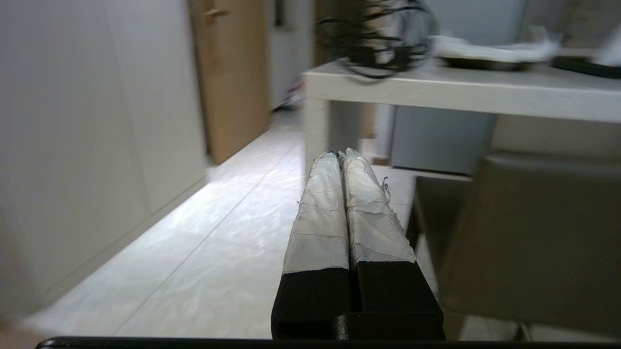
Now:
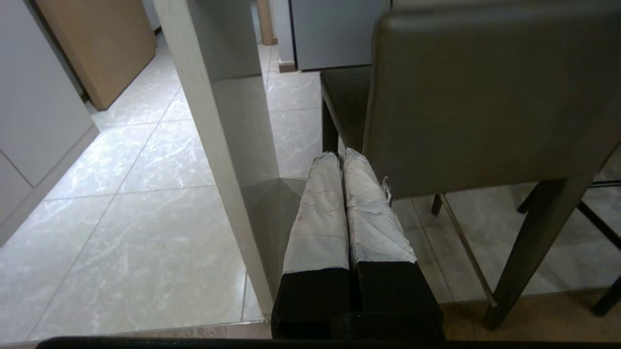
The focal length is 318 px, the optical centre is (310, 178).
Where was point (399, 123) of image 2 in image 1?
[487, 242]
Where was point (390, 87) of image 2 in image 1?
[484, 209]
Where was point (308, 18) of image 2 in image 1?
[409, 123]
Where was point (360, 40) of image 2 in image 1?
[456, 150]
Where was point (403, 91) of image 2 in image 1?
[496, 216]
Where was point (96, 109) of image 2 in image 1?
[212, 163]
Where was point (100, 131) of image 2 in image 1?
[209, 181]
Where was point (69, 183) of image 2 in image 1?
[174, 219]
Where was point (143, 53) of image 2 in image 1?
[260, 126]
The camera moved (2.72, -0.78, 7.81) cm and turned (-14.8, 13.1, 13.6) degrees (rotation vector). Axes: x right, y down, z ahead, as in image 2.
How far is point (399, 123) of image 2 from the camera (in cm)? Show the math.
Same point in image 1: (487, 242)
Lens distortion: small
With the camera's turn undone = (487, 242) rotated by (14.8, -13.1, -13.6) degrees = (401, 126)
Disparity in y = 126 - 123 = 3 px, too small to triangulate
Depth by eye: about 38.8 cm
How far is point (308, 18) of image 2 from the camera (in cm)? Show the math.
Same point in image 1: (409, 123)
Lens distortion: small
With the camera's turn undone = (409, 123) rotated by (14.8, -13.1, -13.6) degrees = (313, 22)
Disparity in x = 313 - 308 = 5 px, too small to triangulate
Depth by eye: about 202.2 cm
